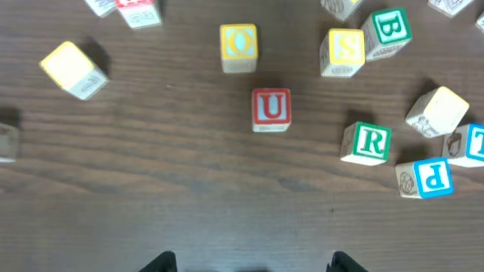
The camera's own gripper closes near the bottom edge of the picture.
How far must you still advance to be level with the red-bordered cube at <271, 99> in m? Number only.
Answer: 0.166
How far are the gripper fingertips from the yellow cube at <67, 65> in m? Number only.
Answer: 0.231
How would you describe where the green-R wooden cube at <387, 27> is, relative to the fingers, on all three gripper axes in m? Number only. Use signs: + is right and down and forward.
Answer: 0.115, -0.067, 0.202
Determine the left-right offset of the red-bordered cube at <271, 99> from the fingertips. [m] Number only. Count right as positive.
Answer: 0.017
